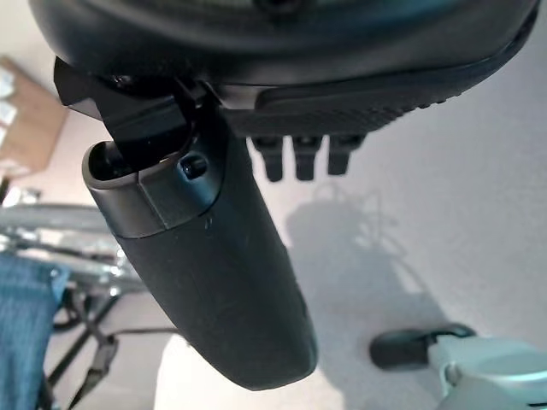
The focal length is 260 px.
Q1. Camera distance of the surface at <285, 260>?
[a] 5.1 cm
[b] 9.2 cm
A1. [b] 9.2 cm

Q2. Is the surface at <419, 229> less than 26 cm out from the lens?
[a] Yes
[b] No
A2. [b] No

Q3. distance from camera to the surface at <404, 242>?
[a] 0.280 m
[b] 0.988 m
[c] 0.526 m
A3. [c] 0.526 m

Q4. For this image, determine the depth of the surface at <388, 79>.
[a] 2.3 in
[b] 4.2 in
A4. [a] 2.3 in

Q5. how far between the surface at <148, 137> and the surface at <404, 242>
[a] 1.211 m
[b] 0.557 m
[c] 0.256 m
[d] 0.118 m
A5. [b] 0.557 m

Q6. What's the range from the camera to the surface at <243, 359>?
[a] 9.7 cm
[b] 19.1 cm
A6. [a] 9.7 cm

